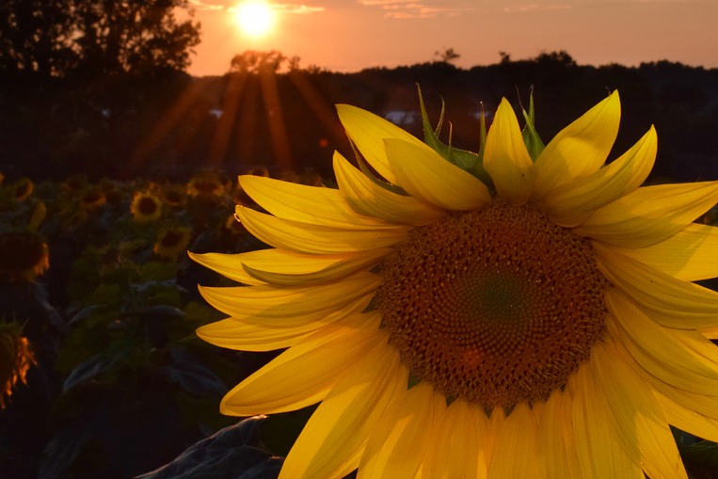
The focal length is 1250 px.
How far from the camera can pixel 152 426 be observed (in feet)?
16.9

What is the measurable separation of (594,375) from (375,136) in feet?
1.22

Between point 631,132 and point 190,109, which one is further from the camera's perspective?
point 190,109

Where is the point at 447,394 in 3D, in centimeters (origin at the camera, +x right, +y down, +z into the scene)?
(9, 16, 129)

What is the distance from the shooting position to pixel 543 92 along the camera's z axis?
158 ft

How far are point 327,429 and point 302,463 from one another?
0.06 metres

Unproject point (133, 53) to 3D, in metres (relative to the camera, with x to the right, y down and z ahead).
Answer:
(-10.60, -8.75, 59.01)

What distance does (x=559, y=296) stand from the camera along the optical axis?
1.28 m

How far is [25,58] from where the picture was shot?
2301 inches

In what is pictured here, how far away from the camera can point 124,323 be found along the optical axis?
5.70m

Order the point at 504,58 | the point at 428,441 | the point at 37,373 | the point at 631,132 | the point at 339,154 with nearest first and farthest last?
the point at 339,154, the point at 428,441, the point at 37,373, the point at 631,132, the point at 504,58

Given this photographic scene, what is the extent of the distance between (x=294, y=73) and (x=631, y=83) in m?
12.8

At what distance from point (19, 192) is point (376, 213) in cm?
1506

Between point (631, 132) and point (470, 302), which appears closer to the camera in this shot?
point (470, 302)

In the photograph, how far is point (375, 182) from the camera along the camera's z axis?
1124 millimetres

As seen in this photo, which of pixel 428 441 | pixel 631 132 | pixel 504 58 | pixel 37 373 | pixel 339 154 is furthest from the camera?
pixel 504 58

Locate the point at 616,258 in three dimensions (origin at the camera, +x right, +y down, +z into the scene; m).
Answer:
(0.25, 0.02, 1.20)

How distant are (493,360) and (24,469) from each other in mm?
6554

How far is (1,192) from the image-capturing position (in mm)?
14580

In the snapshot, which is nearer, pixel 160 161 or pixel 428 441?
pixel 428 441

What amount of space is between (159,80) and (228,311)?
5897 cm

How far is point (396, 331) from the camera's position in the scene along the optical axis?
1319mm

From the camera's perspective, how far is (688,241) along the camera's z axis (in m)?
1.09
